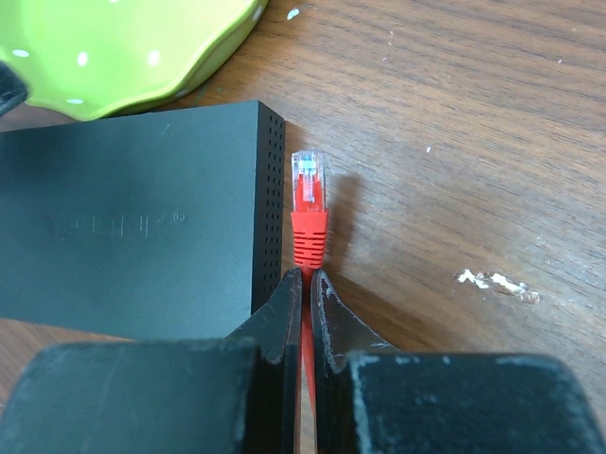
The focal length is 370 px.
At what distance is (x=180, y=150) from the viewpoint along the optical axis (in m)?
0.154

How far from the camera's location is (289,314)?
0.099m

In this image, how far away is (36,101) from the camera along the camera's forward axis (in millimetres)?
190

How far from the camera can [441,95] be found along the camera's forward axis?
143 millimetres

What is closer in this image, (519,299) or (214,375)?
(214,375)

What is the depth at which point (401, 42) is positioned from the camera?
0.488 feet

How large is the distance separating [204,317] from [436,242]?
9.5 cm

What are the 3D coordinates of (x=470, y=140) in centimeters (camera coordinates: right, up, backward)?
(6.0, 3.5, -13.9)

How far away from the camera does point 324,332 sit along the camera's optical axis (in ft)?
0.287

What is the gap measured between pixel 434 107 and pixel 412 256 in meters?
0.059

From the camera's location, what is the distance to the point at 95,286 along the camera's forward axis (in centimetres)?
17.0

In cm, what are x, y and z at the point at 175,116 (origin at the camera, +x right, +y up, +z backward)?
(-5.7, 4.9, -15.5)

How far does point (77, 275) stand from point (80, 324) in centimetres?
2.3

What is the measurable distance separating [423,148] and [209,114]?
0.282 ft

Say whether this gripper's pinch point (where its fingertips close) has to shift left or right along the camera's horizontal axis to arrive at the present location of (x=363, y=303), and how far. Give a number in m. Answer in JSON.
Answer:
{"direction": "right", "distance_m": 0.023}

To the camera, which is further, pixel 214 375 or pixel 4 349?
pixel 4 349

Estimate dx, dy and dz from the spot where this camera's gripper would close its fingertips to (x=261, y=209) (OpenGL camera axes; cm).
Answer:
(-1.8, 2.7, 0.3)

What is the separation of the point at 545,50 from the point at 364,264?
10.1cm

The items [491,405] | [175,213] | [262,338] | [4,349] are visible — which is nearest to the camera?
[491,405]

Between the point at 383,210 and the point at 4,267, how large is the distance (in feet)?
0.647

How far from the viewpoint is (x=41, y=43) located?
8.31 inches

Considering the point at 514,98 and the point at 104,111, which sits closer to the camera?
the point at 514,98

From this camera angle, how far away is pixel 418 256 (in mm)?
144

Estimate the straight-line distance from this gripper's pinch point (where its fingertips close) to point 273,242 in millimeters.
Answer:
21

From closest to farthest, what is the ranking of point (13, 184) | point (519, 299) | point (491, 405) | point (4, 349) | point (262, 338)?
point (491, 405), point (262, 338), point (519, 299), point (13, 184), point (4, 349)

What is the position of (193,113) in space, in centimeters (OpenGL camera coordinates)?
(-4.8, 4.9, -15.2)

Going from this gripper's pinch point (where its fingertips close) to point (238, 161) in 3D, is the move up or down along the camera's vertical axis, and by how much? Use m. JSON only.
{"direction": "up", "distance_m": 0.046}
